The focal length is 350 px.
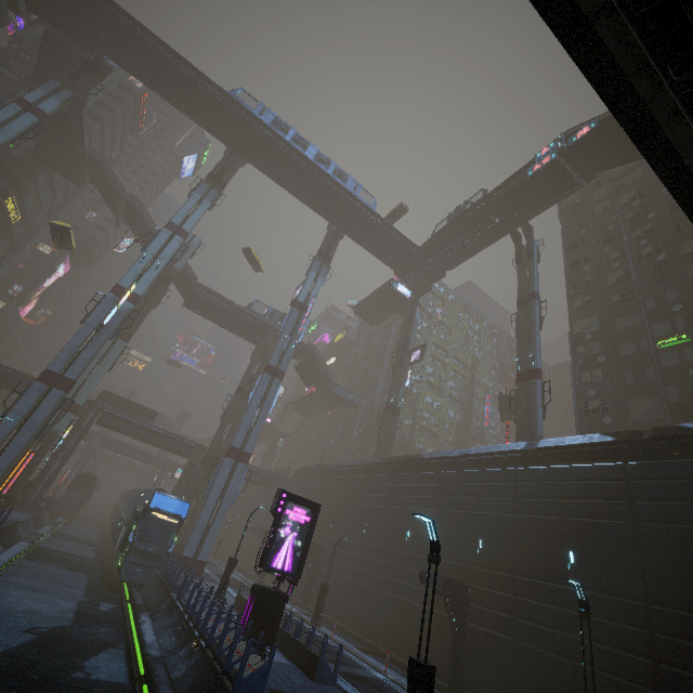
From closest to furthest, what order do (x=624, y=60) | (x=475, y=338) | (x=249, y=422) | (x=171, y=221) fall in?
(x=624, y=60) → (x=249, y=422) → (x=171, y=221) → (x=475, y=338)

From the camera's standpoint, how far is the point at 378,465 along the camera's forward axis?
116ft

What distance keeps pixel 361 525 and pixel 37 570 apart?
23.1 meters

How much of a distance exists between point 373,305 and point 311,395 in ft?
62.8

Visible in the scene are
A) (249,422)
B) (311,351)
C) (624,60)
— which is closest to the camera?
(624,60)

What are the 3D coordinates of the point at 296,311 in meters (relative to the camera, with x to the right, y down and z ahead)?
(-5.92, -4.14, 40.72)

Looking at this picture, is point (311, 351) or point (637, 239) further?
point (311, 351)

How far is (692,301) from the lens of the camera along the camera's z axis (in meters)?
29.1

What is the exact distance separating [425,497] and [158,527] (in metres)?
19.4

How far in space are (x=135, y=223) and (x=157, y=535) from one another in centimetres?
4191

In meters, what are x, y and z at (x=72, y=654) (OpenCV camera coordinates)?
(-9.52, 10.69, 12.02)

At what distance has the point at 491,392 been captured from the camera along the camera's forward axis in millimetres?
75188

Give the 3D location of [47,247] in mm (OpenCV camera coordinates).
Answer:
(-59134, -19569, 68438)

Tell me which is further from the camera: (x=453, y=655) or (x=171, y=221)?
(x=171, y=221)

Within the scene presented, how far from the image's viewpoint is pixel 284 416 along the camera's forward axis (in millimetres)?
70562

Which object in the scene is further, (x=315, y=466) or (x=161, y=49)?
(x=315, y=466)

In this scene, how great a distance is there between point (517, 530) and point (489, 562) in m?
2.59

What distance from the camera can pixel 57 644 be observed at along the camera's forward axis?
12383 millimetres

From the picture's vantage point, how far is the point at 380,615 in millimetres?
25422

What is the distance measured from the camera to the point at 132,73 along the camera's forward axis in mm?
37531

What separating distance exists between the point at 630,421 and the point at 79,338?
45675 mm

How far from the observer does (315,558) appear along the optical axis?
34.0m

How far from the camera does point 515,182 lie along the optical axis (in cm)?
3650
